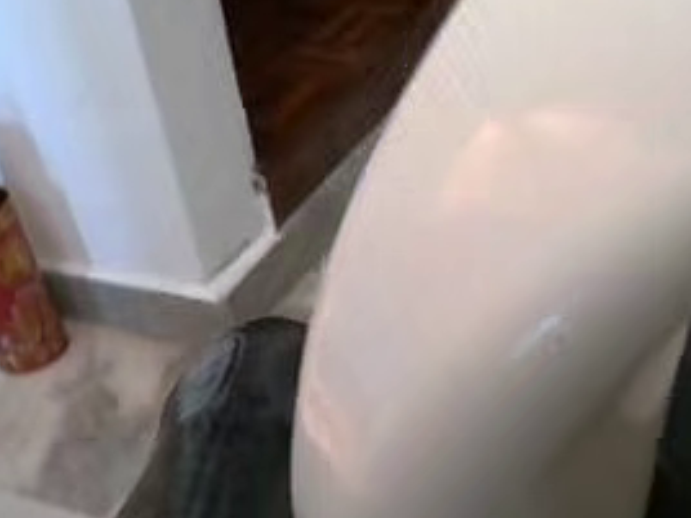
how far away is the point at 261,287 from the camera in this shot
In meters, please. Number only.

1.36

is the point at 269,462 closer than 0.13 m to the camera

Yes

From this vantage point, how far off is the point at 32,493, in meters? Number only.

1.17

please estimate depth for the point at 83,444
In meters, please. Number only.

1.23

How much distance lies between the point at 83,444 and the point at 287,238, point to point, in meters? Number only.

0.38

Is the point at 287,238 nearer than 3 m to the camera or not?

Yes

